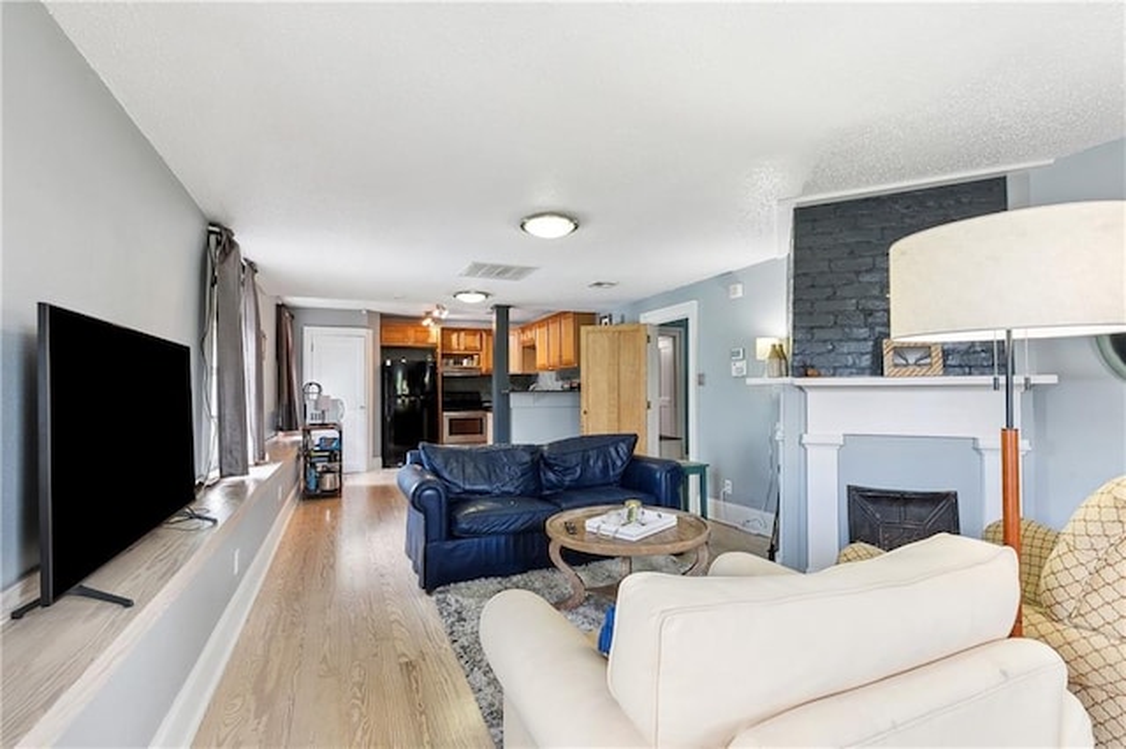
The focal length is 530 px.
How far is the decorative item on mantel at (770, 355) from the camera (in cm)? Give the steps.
Edge pixels: (771, 337), (771, 378)
True span ≈ 30.7 cm
Span in pixels = 378 - 337 = 41 px
Depth = focal length × true span / span in pixels = 530 × 30.7 / 41 = 396.9 cm
